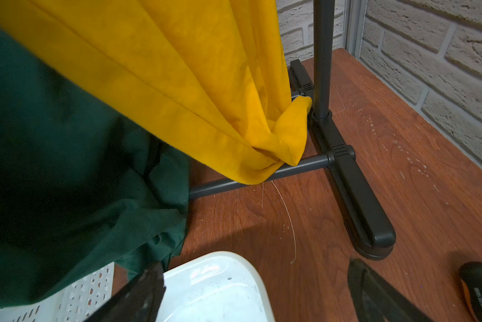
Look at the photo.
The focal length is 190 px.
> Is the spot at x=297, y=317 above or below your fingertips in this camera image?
below
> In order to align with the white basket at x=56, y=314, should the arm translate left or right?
left
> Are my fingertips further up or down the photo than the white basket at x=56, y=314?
up
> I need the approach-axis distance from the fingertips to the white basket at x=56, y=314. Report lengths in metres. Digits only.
0.033
